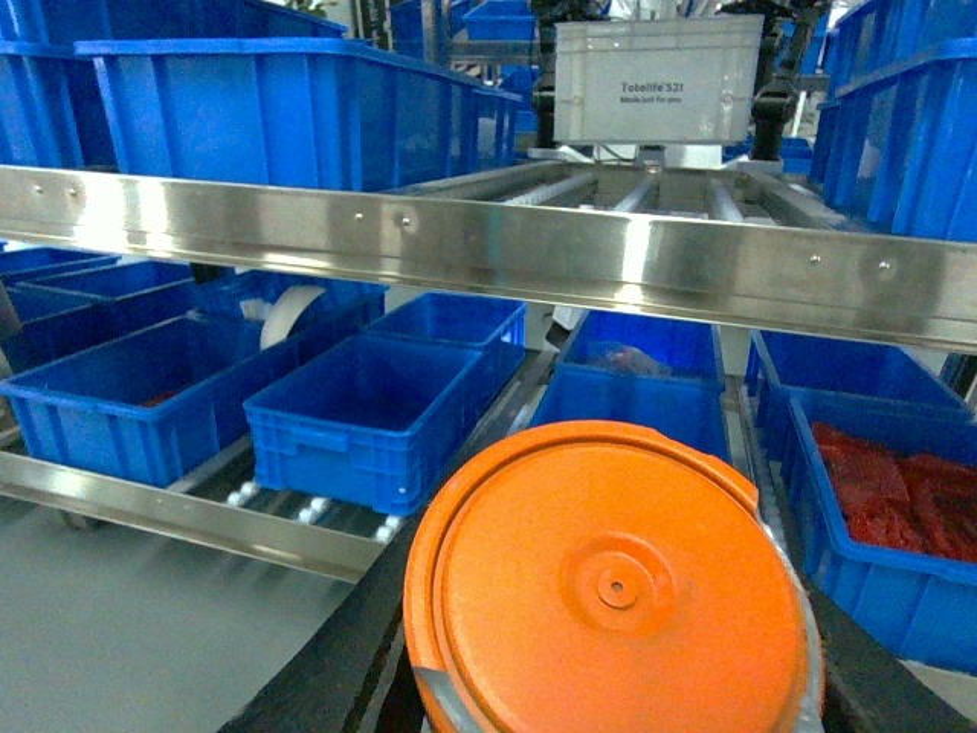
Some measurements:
In which direction, left or right, would the large blue container seen at (x=310, y=113) travel across the frame if it were taken away from the middle?
left

Does a leftward nudge carry the deep blue crate seen at (x=683, y=411) away from the centre or toward the centre of the image?
toward the centre

Would someone who claims the deep blue crate seen at (x=683, y=411) lies right of the image centre be mistaken?
no

